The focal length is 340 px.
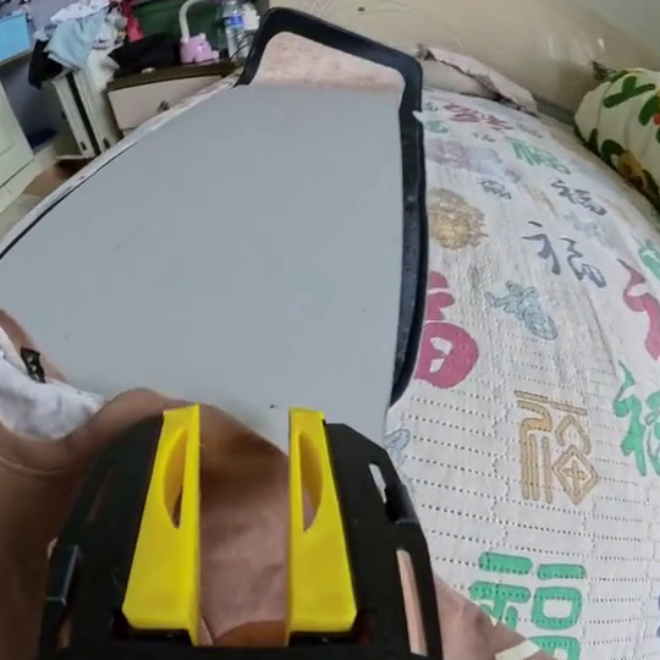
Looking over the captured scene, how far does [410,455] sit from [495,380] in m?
0.092

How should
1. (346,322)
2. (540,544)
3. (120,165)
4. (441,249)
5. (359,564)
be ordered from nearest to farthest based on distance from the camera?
1. (359,564)
2. (540,544)
3. (346,322)
4. (441,249)
5. (120,165)

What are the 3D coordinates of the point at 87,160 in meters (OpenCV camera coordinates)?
(-1.043, -0.866, 1.283)

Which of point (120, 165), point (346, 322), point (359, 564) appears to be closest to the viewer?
point (359, 564)

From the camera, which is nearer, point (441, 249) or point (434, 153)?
point (441, 249)

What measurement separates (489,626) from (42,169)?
8.145 ft

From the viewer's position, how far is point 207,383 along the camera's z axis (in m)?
0.200

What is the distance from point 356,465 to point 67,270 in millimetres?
335

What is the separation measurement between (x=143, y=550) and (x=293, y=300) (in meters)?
0.214

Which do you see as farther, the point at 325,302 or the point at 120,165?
the point at 120,165

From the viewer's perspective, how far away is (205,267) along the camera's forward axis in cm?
27.7

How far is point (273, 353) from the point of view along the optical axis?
221 millimetres

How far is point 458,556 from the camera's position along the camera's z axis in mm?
157

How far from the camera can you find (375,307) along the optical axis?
0.259 meters

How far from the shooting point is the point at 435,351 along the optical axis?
0.817 ft

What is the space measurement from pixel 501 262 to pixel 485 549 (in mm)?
269

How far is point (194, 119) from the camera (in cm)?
60.4

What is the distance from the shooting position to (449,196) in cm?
42.5

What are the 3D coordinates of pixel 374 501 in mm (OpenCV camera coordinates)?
(13, 41, 79)

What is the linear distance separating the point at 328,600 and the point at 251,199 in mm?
370

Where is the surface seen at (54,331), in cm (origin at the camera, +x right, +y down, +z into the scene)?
(-21.7, -1.1, 22.0)

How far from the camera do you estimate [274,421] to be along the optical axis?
18.7cm

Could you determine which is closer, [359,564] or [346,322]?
[359,564]
